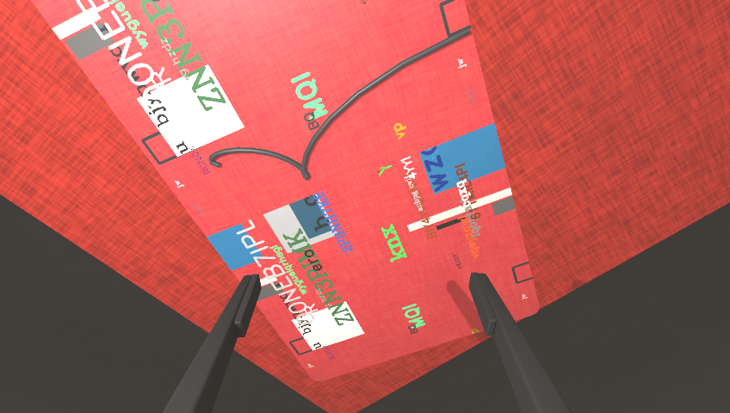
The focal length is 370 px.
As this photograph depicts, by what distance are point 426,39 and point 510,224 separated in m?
0.20

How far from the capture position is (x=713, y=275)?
1432mm

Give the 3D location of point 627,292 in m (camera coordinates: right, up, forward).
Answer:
(1.043, -0.340, 1.455)

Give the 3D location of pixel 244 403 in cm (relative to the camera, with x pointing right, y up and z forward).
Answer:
(-55.2, -90.8, 168.5)

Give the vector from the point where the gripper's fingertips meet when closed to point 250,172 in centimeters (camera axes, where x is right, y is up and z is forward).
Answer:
(-10.7, 6.0, 20.0)

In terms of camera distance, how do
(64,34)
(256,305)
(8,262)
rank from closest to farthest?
(64,34)
(256,305)
(8,262)

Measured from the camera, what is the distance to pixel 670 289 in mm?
1457

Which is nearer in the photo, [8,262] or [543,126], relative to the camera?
[543,126]

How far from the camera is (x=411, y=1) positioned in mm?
280

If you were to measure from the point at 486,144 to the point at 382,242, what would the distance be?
14.0 cm

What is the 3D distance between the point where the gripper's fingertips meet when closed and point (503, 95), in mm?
246

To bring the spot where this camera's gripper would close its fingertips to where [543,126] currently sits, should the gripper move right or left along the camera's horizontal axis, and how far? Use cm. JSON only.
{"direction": "right", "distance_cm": 16.1}

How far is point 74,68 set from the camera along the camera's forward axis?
294mm

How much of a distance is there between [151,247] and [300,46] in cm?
25.2

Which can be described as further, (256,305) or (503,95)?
(256,305)

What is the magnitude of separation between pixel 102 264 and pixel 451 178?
140.4cm

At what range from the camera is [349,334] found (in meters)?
0.44

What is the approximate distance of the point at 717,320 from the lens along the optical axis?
61.00 inches

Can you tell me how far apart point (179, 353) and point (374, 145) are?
5.125 feet

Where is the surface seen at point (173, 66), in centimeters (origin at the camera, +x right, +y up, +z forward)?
(-15.4, 11.3, 29.6)

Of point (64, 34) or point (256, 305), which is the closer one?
point (64, 34)

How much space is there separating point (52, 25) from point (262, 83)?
0.521 feet

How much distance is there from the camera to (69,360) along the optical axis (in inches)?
59.57

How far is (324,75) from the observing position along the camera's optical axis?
0.994ft

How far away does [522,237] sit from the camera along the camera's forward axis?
1.268 feet

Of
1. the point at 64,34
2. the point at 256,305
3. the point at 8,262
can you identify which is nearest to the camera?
the point at 64,34

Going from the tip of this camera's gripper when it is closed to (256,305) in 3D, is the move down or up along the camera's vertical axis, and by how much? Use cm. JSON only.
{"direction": "down", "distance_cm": 8.5}
